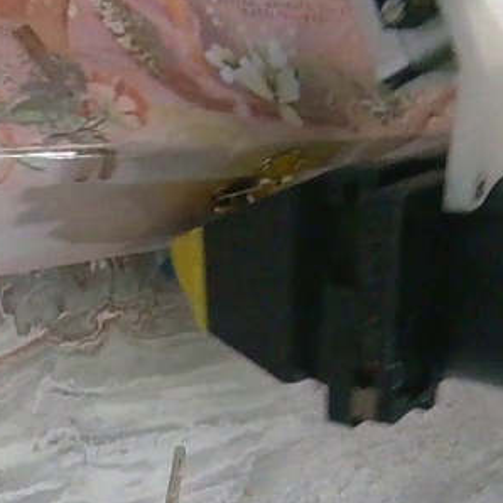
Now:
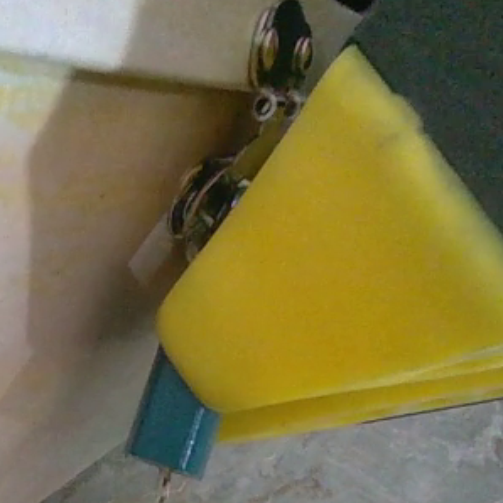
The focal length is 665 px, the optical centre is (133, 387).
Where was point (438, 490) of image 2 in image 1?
out of view
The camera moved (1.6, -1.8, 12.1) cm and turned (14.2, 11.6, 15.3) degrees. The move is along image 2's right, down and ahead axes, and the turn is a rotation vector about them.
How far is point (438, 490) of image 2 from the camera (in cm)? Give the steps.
Same point in image 1: out of view, so can't triangulate
Estimated depth ≈ 32.6 cm
